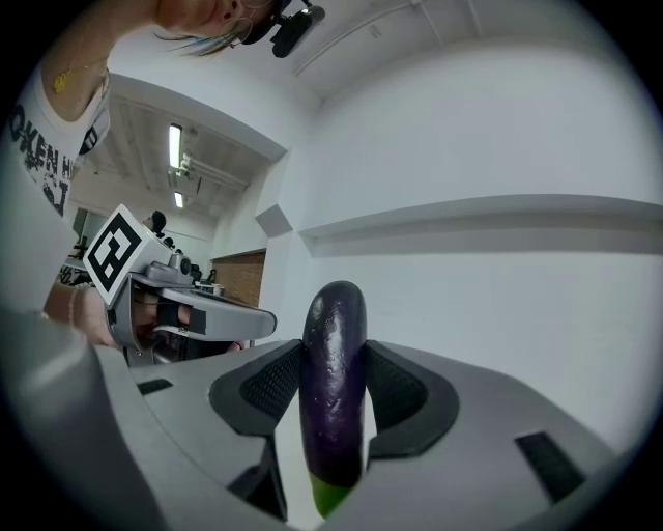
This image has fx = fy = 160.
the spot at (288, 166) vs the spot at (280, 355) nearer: the spot at (280, 355)
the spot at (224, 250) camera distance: 319.4 centimeters
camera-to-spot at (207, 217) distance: 514.5 centimeters
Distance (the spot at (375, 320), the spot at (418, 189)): 63.8 centimeters
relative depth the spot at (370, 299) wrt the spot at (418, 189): 23.6 centimeters
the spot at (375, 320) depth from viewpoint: 75.0 centimeters
